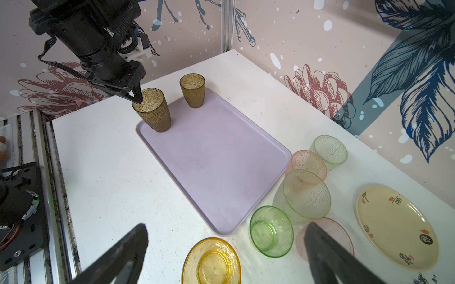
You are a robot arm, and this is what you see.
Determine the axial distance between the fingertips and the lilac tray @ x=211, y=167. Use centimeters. The forward offset of the lilac tray @ x=211, y=167 from the gripper's fingertips along the gripper's axis is 27 centimeters.
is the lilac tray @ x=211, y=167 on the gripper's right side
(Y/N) N
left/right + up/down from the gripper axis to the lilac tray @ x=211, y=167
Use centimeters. The sideways and vertical offset from the gripper's axis to the lilac tray @ x=211, y=167 is 4 centimeters left and 16 centimeters down.
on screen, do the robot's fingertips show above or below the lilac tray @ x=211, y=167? The robot's fingertips appear below the lilac tray @ x=211, y=167 in the photo.
